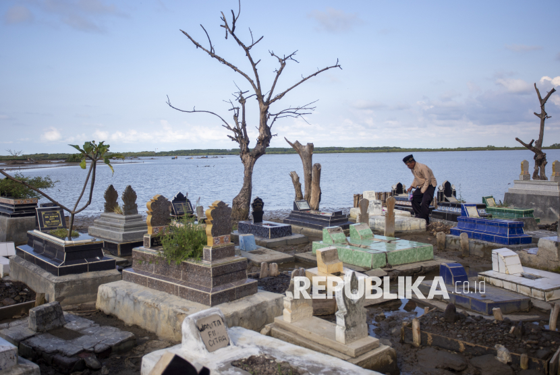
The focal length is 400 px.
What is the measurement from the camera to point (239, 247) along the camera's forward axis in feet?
36.7

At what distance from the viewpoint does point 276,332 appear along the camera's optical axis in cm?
506

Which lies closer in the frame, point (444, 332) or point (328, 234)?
point (444, 332)

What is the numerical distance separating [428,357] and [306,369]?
1.91 meters

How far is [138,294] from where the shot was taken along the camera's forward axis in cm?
614

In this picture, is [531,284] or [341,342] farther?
[531,284]

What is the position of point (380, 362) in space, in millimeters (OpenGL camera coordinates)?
(1104, -1929, -4430)

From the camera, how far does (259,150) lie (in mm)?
16844

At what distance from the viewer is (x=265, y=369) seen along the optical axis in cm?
390

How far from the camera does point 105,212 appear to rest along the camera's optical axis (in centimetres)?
1234

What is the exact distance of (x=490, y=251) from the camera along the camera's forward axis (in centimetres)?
1029

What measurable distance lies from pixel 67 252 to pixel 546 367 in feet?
24.3

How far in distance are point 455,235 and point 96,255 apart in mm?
9206

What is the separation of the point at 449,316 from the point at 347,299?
74.9 inches

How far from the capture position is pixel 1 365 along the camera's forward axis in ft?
12.0

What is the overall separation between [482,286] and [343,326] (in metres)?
4.03

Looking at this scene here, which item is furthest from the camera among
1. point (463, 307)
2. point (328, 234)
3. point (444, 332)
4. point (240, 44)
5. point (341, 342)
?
point (240, 44)

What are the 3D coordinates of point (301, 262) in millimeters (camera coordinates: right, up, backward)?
(543, -1904, -10266)

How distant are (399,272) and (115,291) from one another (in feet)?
18.3

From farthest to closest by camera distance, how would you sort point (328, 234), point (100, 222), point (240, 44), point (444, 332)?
point (240, 44)
point (100, 222)
point (328, 234)
point (444, 332)

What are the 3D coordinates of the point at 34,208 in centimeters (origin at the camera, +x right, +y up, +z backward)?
(-758, -66, -1239)

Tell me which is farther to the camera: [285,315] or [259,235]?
[259,235]

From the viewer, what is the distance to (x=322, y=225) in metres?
13.5
